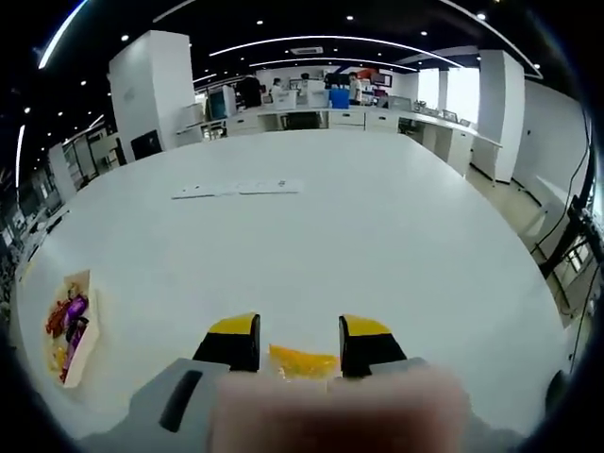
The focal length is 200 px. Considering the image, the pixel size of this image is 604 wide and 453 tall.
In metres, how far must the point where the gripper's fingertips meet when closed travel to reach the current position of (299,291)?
0.063

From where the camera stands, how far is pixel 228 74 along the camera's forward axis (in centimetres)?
505.7

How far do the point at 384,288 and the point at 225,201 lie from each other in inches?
11.63

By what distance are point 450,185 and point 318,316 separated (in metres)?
0.419

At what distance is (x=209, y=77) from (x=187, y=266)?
7.924 m

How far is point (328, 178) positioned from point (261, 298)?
27.9 centimetres

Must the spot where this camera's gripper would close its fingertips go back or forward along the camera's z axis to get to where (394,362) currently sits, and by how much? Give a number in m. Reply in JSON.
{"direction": "back", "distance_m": 0.072}

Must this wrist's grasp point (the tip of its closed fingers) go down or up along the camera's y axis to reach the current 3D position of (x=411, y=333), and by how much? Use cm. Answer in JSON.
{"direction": "down", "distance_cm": 3.7}

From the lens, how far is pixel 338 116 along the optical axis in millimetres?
1846

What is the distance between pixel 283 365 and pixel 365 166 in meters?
0.427

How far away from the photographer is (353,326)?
0.085 metres

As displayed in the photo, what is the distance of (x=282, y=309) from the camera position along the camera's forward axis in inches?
6.89

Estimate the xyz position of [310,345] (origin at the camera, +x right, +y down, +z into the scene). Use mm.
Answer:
(8, 96, 145)

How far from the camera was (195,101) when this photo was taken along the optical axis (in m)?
2.585

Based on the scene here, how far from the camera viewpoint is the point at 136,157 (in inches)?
74.66

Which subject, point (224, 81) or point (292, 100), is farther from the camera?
point (224, 81)

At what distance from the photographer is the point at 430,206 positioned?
29.2 centimetres

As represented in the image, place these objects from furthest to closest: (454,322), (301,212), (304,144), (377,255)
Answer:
(304,144) → (301,212) → (377,255) → (454,322)

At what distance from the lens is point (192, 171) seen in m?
0.508

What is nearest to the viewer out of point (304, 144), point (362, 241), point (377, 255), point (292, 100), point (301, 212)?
point (377, 255)

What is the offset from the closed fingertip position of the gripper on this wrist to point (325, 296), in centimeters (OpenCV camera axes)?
(1.3, 0.9, 5.5)

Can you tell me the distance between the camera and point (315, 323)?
0.162 meters

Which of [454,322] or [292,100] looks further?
[292,100]

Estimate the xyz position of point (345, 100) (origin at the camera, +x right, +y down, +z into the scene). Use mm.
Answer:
(503, -1408, 1812)

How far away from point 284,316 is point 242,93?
4.791m

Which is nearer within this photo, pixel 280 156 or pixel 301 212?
pixel 301 212

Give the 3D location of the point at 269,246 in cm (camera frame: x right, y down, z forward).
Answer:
(-3.7, 2.1, 24.3)
